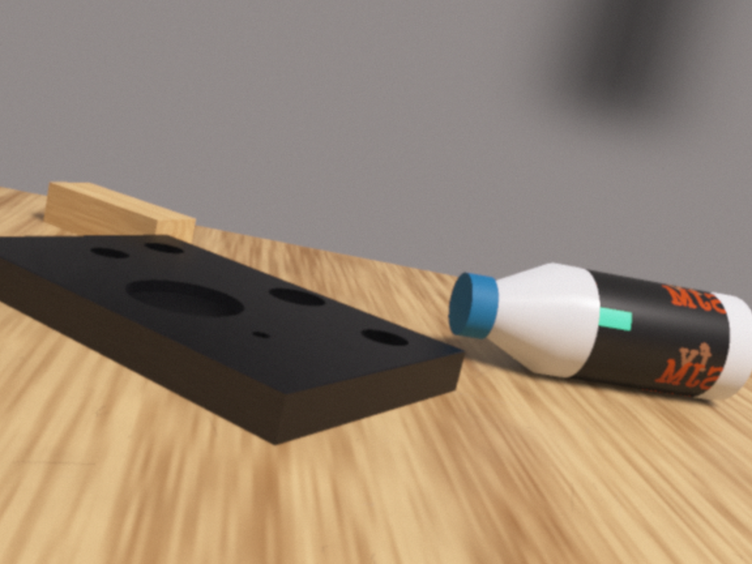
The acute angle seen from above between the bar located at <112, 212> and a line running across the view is 30°.
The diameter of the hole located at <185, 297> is 4.9 cm.
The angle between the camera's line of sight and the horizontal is 12°.
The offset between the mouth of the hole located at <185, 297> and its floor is 0.5 cm.
